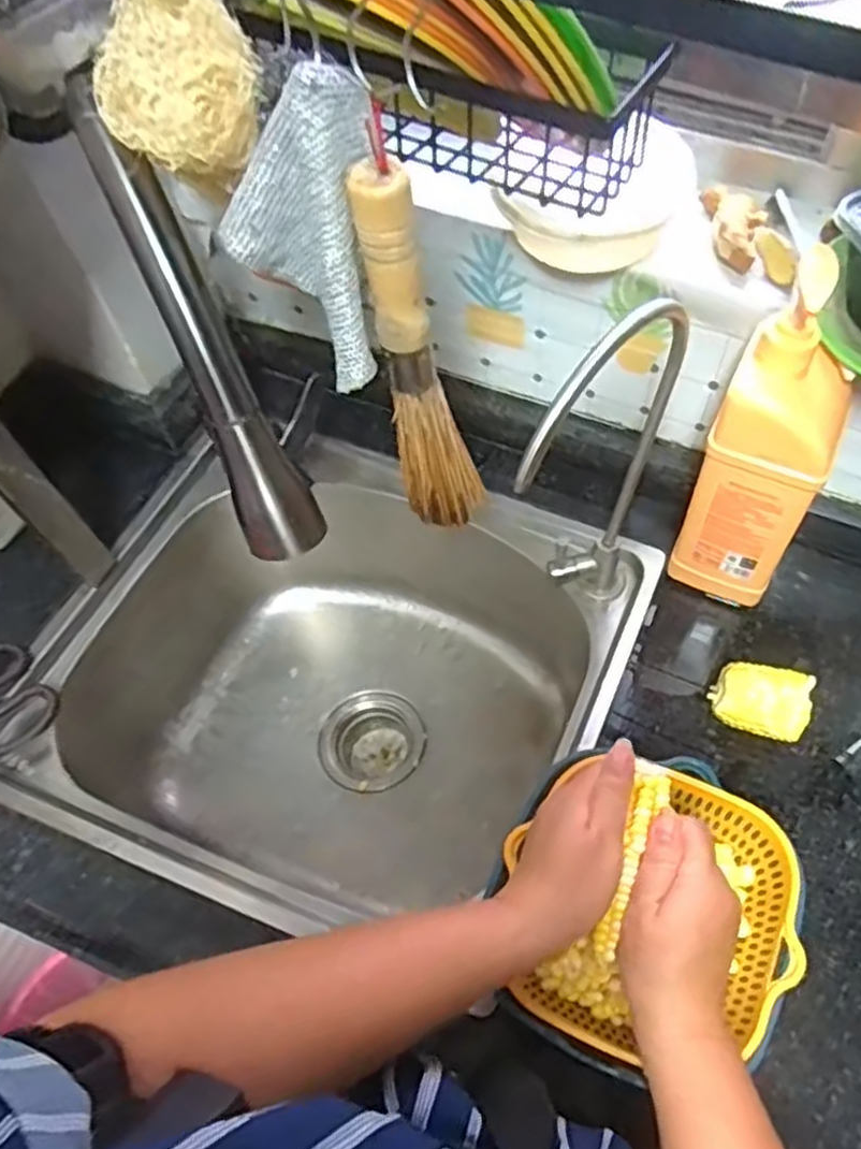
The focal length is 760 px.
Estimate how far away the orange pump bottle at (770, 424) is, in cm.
55.2
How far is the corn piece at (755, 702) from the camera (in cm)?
58.8
